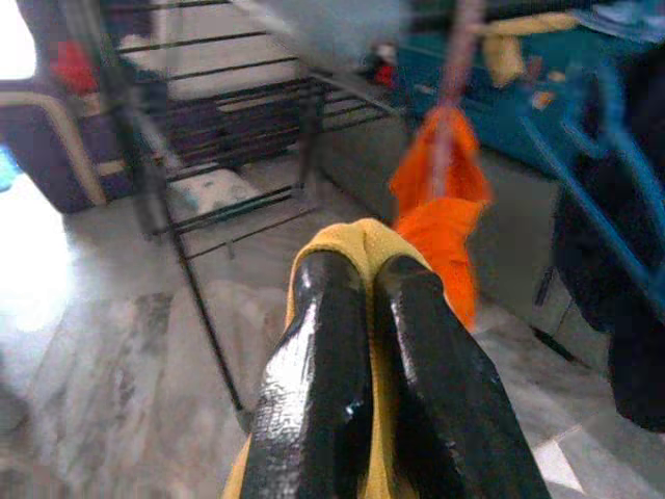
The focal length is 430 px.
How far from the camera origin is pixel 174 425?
87.2 centimetres

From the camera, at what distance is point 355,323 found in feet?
0.219

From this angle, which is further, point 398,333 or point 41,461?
point 41,461

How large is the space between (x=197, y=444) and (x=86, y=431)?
24.0 cm

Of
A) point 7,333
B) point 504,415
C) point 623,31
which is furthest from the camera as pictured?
point 7,333

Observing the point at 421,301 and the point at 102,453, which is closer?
the point at 421,301

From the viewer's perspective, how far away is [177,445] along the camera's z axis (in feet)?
2.760

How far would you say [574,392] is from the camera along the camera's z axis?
3.072 ft

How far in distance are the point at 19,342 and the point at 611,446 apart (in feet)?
4.498

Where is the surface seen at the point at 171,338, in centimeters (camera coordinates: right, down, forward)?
(-40.6, 22.3, 104.4)

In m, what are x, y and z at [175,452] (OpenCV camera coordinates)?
(-0.318, 0.405, 0.831)

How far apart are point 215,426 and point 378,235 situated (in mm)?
896

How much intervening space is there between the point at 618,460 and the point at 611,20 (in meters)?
0.839

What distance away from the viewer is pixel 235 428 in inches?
34.09

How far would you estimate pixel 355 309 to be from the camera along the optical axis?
70mm

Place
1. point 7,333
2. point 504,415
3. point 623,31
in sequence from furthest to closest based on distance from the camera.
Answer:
point 7,333, point 623,31, point 504,415

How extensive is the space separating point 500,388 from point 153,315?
3.827 ft

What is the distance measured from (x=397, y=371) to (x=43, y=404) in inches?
43.92

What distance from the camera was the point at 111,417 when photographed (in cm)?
88.8

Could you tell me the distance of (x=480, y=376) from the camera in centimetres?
6.0

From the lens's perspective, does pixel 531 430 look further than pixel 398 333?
Yes

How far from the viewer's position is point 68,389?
941mm

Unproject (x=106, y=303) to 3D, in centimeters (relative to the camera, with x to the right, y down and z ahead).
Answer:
(-62.2, 14.7, 113.9)
